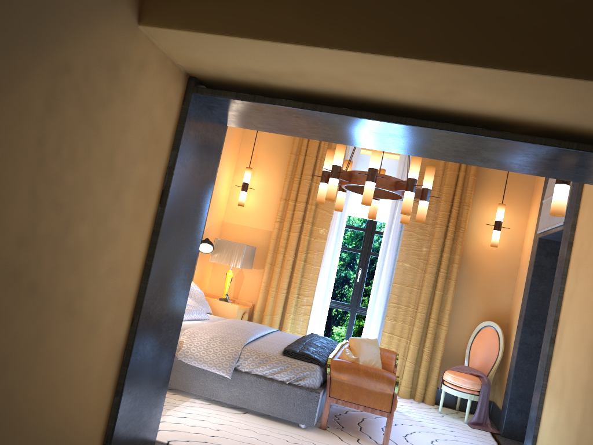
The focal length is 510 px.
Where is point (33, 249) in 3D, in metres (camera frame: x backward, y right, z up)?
(-1.87, -0.96, -0.06)

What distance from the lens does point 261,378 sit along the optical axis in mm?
4326

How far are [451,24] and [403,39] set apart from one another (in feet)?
0.61

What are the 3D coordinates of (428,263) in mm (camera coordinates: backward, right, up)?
(-6376, 1636, -380)

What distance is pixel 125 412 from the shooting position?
273 centimetres

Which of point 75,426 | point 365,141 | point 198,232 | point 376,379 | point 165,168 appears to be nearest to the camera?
point 75,426

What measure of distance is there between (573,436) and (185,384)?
3039 millimetres

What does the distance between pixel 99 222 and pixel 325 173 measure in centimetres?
298

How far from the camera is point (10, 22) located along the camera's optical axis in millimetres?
1576

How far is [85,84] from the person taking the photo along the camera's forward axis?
77.4 inches

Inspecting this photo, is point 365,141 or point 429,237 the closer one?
point 365,141

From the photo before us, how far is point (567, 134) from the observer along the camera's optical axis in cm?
242

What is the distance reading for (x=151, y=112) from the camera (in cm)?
247

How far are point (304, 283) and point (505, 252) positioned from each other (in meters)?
2.54

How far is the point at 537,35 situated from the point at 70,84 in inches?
68.2

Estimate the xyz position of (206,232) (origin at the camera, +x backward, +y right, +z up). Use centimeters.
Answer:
(-664, -116, 2)

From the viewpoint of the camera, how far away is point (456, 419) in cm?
576

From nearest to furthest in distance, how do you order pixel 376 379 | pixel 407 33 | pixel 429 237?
1. pixel 407 33
2. pixel 376 379
3. pixel 429 237

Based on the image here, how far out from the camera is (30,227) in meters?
1.83

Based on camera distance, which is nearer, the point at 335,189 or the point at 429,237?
the point at 335,189

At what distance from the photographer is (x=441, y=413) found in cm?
588

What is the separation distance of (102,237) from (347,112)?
4.31 ft

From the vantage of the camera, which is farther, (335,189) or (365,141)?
(335,189)
